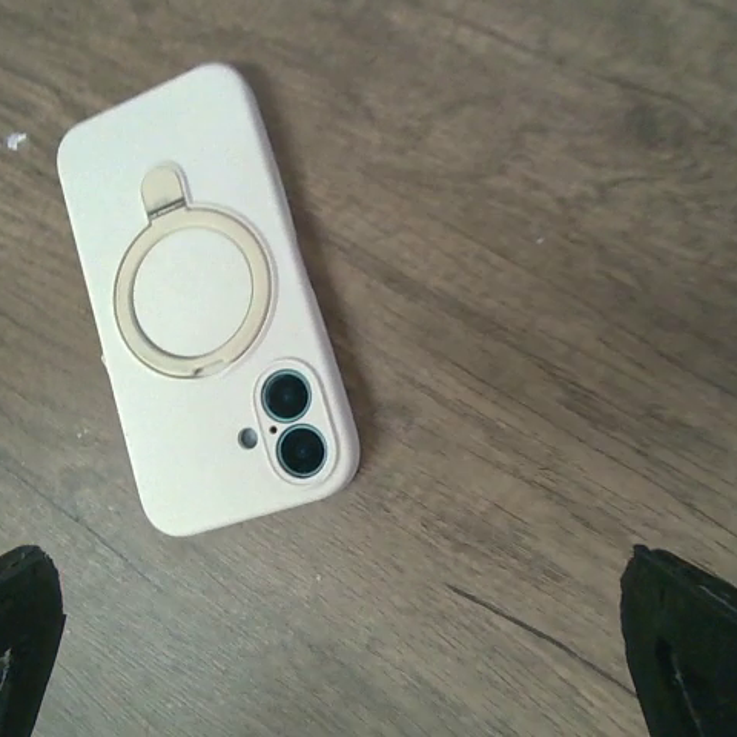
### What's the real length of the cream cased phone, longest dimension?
approximately 149 mm

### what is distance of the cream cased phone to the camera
approximately 191 mm

